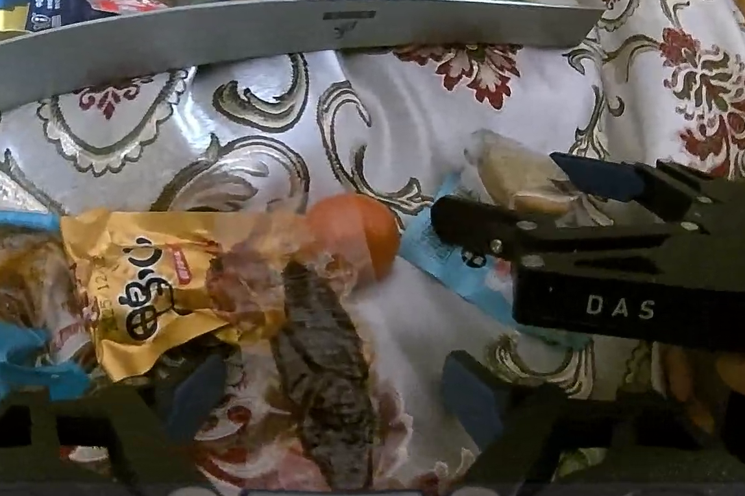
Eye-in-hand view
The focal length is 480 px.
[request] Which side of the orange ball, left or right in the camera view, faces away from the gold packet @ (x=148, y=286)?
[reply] Right
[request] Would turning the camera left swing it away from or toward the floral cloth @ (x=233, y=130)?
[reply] Toward
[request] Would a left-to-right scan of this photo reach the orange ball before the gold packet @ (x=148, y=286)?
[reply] No
